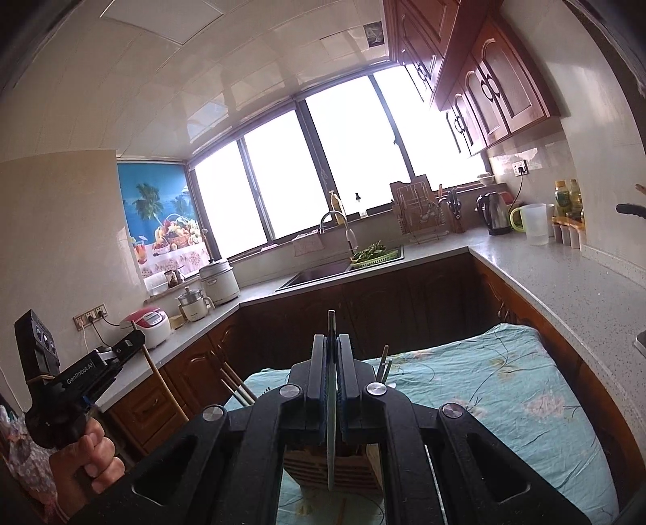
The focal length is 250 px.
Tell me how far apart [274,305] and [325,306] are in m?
0.324

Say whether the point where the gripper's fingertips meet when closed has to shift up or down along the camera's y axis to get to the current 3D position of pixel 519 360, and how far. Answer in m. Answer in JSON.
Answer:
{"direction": "down", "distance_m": 0.133}

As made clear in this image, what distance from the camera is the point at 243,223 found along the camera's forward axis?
7.397 feet

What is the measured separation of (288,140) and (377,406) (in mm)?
2261

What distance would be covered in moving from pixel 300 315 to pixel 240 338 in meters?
0.444

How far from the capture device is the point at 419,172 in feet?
5.709

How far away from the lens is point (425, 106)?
1.384m

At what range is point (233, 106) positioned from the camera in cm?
160.4

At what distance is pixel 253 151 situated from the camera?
2.034 meters

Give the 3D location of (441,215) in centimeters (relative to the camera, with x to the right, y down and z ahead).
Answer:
(72.6, -39.6, 143.6)

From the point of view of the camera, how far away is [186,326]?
1.393m

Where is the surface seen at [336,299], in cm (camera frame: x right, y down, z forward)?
(4.7, 12.6, 138.3)

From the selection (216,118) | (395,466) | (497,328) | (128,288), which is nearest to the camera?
(395,466)

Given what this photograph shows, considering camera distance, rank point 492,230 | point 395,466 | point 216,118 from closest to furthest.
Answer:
point 395,466, point 492,230, point 216,118

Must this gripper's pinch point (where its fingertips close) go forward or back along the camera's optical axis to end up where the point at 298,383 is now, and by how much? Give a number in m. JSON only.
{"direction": "back", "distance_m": 0.042}

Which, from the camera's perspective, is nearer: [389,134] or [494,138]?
[494,138]

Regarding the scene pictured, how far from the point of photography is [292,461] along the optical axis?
26.7cm

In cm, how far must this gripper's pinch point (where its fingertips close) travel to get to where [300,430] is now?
6.2

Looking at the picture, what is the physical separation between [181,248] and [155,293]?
610 mm

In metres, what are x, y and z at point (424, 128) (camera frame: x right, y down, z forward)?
(0.765, -1.178, 1.611)

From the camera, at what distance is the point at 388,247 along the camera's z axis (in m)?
1.710

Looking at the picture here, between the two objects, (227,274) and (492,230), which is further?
(227,274)

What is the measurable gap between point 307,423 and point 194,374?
1331 millimetres

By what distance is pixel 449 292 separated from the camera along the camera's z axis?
1.195m

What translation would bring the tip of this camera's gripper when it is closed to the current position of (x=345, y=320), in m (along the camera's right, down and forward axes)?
(0.098, 0.210, 1.279)

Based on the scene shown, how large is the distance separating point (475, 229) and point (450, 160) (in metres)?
0.662

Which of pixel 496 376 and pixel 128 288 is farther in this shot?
pixel 128 288
